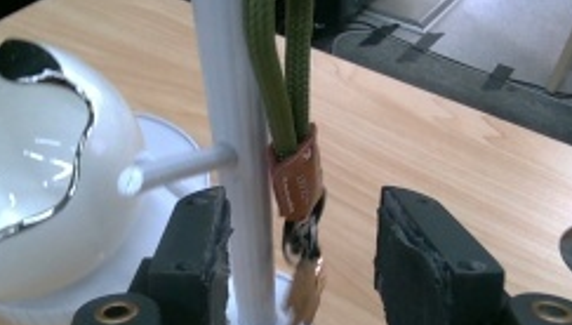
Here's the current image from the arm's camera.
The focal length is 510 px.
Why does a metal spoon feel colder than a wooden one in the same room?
Metal conducts heat away from your hand faster than wood does.

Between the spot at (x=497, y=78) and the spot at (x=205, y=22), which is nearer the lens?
It's the spot at (x=205, y=22).

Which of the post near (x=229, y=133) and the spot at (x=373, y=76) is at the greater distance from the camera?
The spot at (x=373, y=76) sits farther back.

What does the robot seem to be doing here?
Hanging a lanyard on a stand, or taking it off.

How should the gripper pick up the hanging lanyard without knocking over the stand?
Grip it gently around the leather piece and lift it clear of the peg before pulling it away.

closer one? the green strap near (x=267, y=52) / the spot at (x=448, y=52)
Closer: the green strap near (x=267, y=52)

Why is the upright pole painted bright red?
It isn't red; it's white or pale grey.

